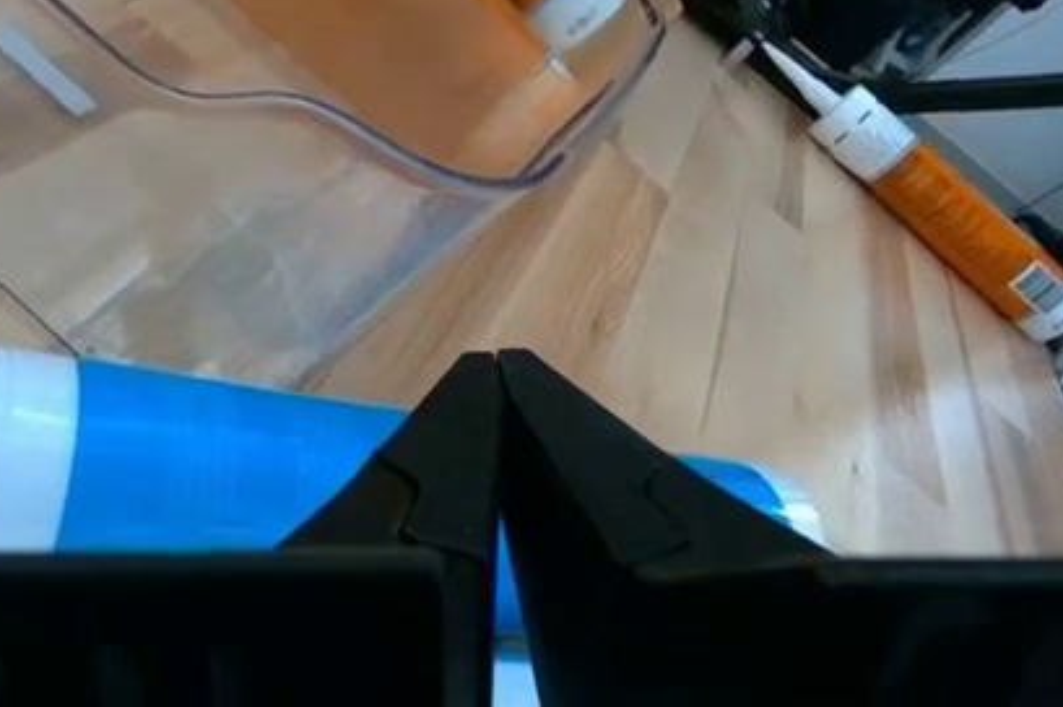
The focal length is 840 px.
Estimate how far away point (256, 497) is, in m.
0.16
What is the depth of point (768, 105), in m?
0.65
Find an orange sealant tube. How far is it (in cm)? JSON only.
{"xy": [965, 227], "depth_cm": 61.5}
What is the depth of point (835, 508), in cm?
34.6
